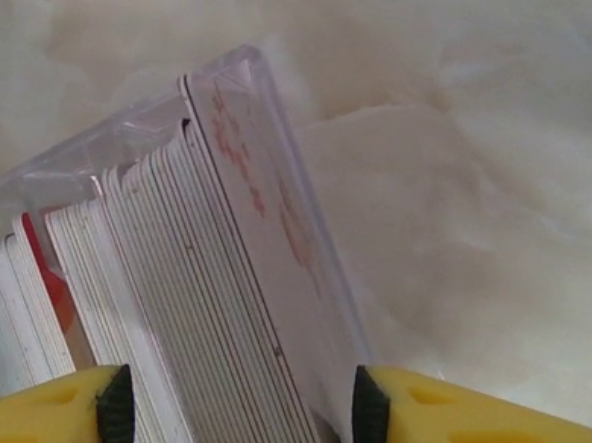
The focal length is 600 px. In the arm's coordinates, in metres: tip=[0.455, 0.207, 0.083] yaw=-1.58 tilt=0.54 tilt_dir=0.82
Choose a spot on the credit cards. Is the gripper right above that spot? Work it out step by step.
Credit cards: at (195, 329)
Going straight down, the gripper lands at: (351, 279)
Error right in the picture ≈ -0.010 m
Error up in the picture ≈ 0.008 m, ignoring height (the point only appears below the landing spot because of the viewpoint)
Picture right, in the arm's axes = (cos(yaw), sin(yaw)) = (cos(-1.58), sin(-1.58)) = (-0.009, -1.000)
Picture up, in the arm's axes = (-sin(yaw), cos(yaw)) = (1.000, -0.009)
Move = error right × picture right + error up × picture up = -0.010 × (-0.009, -1.000) + 0.008 × (1.000, -0.009) = (0.008, 0.010) m
Goal = tip + move = (0.455, 0.207) + (0.008, 0.010) = (0.463, 0.217) m
Distance to move = √(0.008² + 0.010²) = 0.013 m
Lined up (within 0.02 m)? 0.013 < 0.02, so yes
